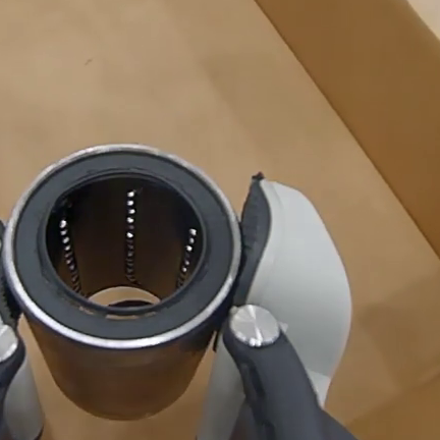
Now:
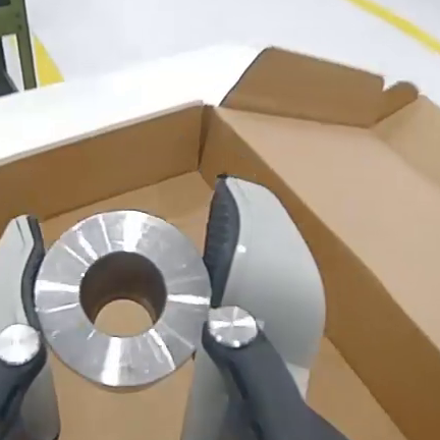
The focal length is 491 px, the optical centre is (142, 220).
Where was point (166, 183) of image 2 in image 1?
out of view
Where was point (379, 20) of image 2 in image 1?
out of view
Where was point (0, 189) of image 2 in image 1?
out of view
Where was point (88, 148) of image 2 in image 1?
out of view
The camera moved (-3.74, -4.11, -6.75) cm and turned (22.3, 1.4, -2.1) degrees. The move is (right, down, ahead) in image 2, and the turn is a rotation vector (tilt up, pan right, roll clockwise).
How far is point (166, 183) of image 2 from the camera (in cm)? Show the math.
Match in image 1: out of view, so can't triangulate
Estimated depth ≈ 40.2 cm
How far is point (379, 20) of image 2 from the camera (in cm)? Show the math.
Match in image 1: out of view, so can't triangulate
Estimated depth ≈ 190.7 cm
